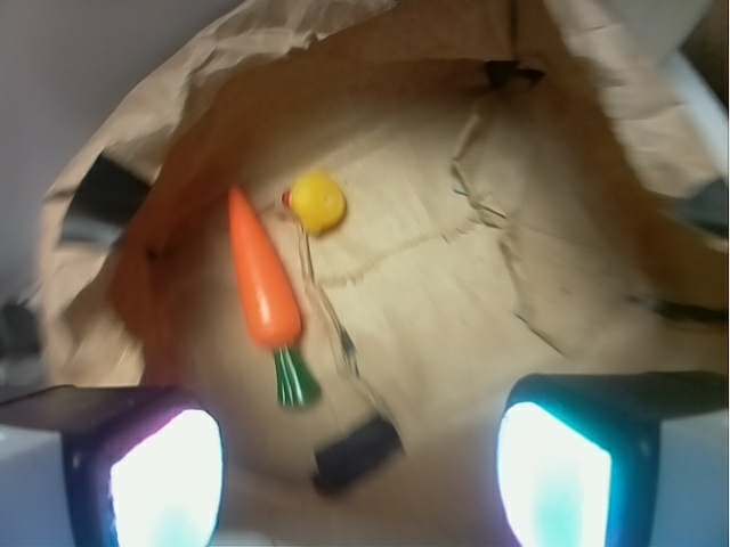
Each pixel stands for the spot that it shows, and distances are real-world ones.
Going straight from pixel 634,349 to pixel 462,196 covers 12 cm.
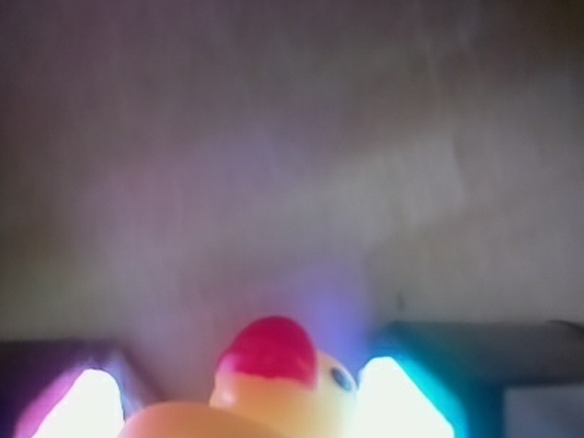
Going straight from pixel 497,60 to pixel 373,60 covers 2 cm.
